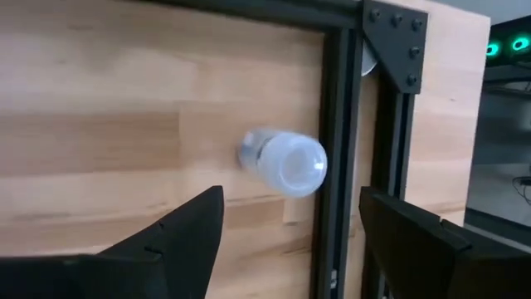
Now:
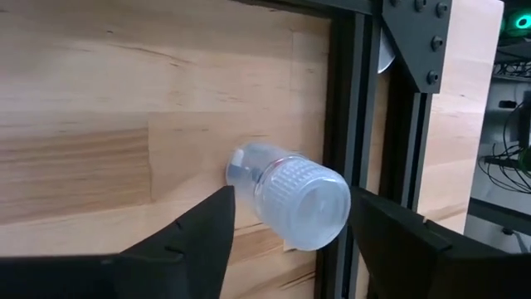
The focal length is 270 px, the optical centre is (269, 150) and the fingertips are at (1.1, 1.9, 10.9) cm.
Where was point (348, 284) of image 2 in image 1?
[339, 259]
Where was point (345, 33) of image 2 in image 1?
[334, 43]
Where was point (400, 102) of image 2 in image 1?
[387, 102]
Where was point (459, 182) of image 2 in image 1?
[454, 180]
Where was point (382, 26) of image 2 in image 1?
[364, 38]
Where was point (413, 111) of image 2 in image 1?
[396, 109]
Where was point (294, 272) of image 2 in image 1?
[292, 244]
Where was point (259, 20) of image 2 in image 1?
[265, 34]
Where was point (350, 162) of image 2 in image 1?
[338, 150]
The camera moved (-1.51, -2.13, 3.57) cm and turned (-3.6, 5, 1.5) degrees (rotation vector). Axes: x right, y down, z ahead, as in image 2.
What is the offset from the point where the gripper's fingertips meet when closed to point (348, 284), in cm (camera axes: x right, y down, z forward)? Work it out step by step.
Same point in image 1: (339, 259)
Lens distortion: small
Without the rotation = (339, 259) rotated by (3.6, -5, -1.5) degrees = (316, 236)
Parallax in y = 236 − 284 = -48 px
Pixels from centre = 236 − 150 = 86 px
Depth = (focal length × move down − pixels from centre × move ahead) / parallax = (270 × (-2.13) − 86 × 3.57) / (-48) = (-575.1 − 307.02) / (-48) = -882.12 / (-48) = 18.4 cm
Right of the camera = (x − centre x) × depth / focal length = (348 − 269) × 18.4 / 270 = 5.4 cm
Down from the camera = (y − centre y) × depth / focal length = (284 − 150) × 18.4 / 270 = 9.1 cm
Offset = (right, down, depth) − fingertips = (5.4, 9.1, 18.4) − (1.1, 1.9, 10.9) = (4.3, 7.2, 7.5) cm
Would closing now pinch that exact spot? no
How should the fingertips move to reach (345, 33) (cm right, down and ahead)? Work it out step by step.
Same point in image 1: (334, 43)
Lens distortion: small
Without the rotation = (334, 43) rotated by (3.6, -5, -1.5) degrees = (308, 23)
Parallax in x = 308 − 345 = -37 px
Pixels from centre = 308 − 269 = 39 px
Depth = (focal length × move right − pixels from centre × move ahead) / parallax = (270 × (-1.51) − 39 × 3.57) / (-37) = (-407.7 − 139.23) / (-37) = -546.93 / (-37) = 14.8 cm
Right of the camera = (x − centre x) × depth / focal length = (345 − 269) × 14.8 / 270 = 4.2 cm
Down from the camera = (y − centre y) × depth / focal length = (33 − 150) × 14.8 / 270 = -6.4 cm
Offset = (right, down, depth) − fingertips = (4.2, -6.4, 14.8) − (1.1, 1.9, 10.9) = (3.1, -8.3, 3.9) cm
Would closing now pinch that exact spot? no
